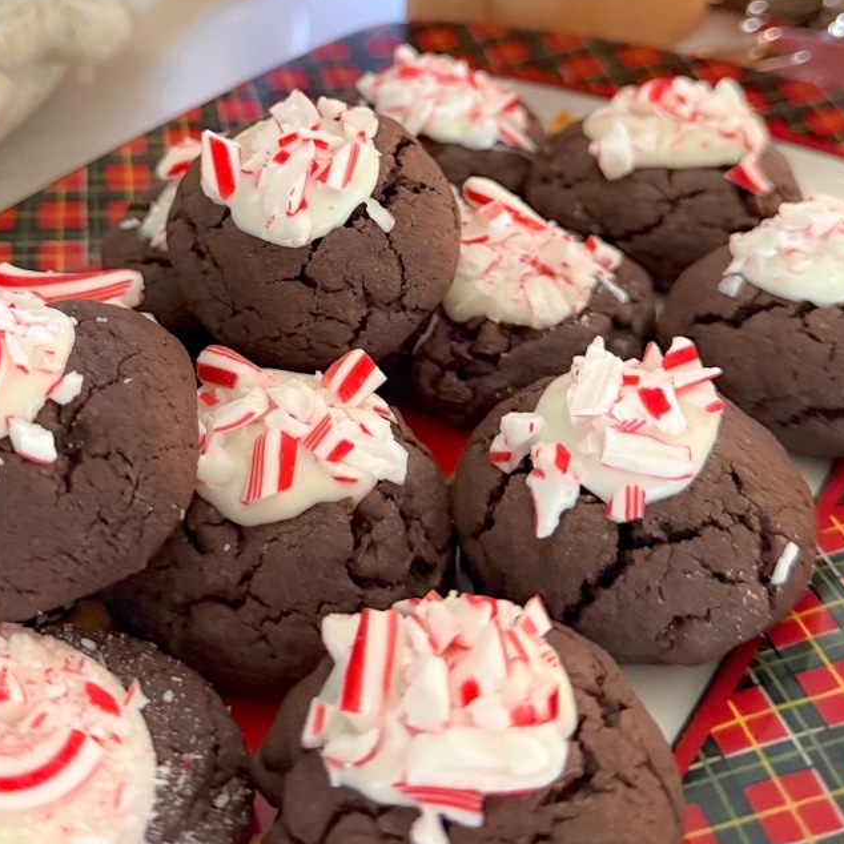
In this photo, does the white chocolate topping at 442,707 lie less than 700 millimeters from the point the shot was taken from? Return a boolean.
true
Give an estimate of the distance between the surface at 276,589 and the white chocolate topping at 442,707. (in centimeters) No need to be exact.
6 centimeters
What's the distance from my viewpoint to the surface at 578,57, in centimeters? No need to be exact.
55 centimeters
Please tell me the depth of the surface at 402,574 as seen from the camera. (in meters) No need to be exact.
0.36 meters
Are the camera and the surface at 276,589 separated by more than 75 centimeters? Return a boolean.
false
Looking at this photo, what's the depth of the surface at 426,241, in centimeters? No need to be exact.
41 centimeters
